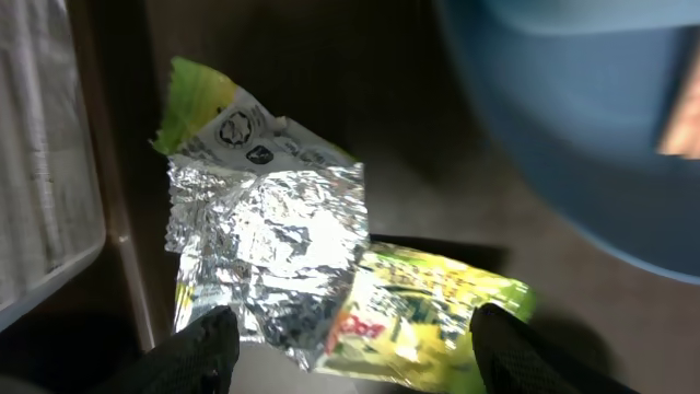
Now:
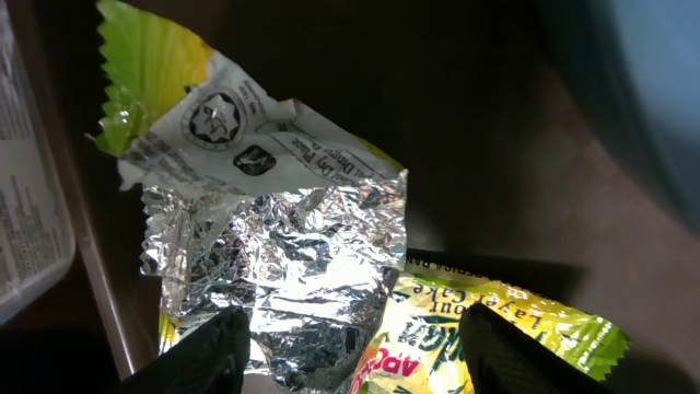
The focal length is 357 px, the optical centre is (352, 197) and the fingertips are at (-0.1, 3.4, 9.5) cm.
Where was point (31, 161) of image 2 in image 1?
[81, 165]
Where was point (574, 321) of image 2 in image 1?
[501, 286]
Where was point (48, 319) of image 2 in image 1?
[80, 299]
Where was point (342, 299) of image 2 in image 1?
[320, 275]
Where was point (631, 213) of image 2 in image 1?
[537, 207]
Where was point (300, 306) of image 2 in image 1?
[286, 282]
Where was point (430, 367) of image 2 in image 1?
[392, 329]
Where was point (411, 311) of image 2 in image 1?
[375, 282]
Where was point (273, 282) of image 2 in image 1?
[265, 262]
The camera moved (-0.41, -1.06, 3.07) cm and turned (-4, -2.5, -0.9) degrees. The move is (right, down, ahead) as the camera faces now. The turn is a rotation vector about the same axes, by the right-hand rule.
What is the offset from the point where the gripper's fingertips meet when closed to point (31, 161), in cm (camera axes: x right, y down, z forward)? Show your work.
Same point in image 1: (81, 165)
Lens distortion: small
Without the rotation = (81, 165) rotated by (4, 2.5, 0.9) degrees = (103, 137)
Disparity in x = 103 − 31 = 72 px
Pixels from centre = 103 − 352 = -249 px
Depth = (focal length × move right − pixels from centre × move ahead) ÷ disparity = (357 × (-0.41) − (-249) × 3.07) ÷ 72 = (-146.37 − (-764.43)) ÷ 72 = 618.06 ÷ 72 = 8.6 cm
Right of the camera ≈ -7.9 cm
Down from the camera ≈ -0.9 cm
Offset = (right, down, depth) − fingertips = (-7.9, -0.9, 8.6) − (-0.1, 3.4, 9.5) = (-7.8, -4.3, -0.9) cm
Would closing now pinch that exact spot? no
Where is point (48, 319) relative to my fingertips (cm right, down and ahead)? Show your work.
Same point in image 1: (80, 299)
Lens distortion: small
Without the rotation = (80, 299) rotated by (4, 2.5, 0.9) degrees = (107, 266)
Disparity in x = 107 − 48 = 59 px
Pixels from centre = 107 − 352 = -245 px
Depth = (focal length × move right − pixels from centre × move ahead) ÷ disparity = (357 × (-0.41) − (-245) × 3.07) ÷ 59 = (-146.37 − (-752.15)) ÷ 59 = 605.78 ÷ 59 = 10.3 cm
Right of the camera ≈ -8.9 cm
Down from the camera ≈ 3.6 cm
Offset = (right, down, depth) − fingertips = (-8.9, 3.6, 10.3) − (-0.1, 3.4, 9.5) = (-8.8, 0.2, 0.8) cm
Would closing now pinch that exact spot? no
